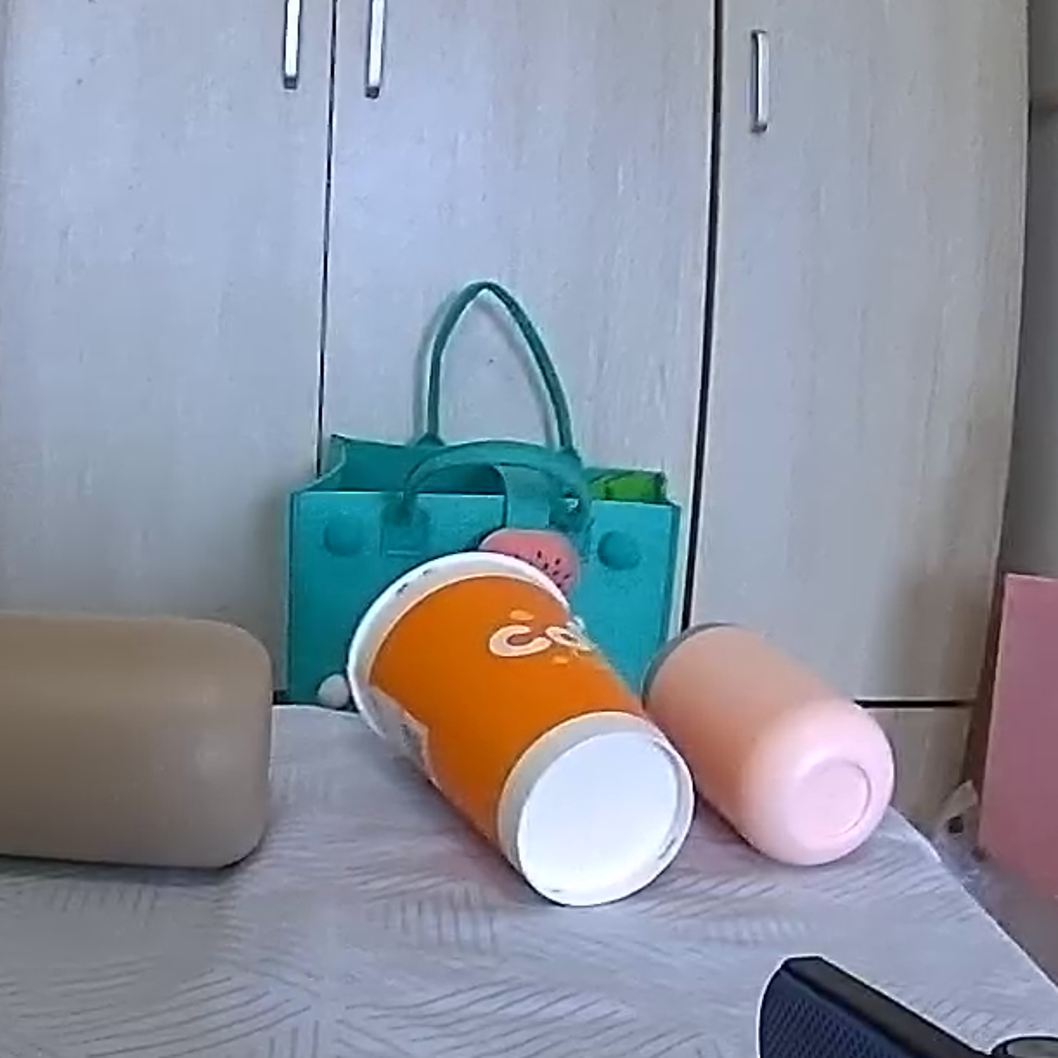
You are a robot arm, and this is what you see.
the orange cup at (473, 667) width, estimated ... 2.6 inches
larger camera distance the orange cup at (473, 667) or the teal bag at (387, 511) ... The teal bag
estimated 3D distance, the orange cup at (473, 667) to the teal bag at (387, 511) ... 20.9 inches
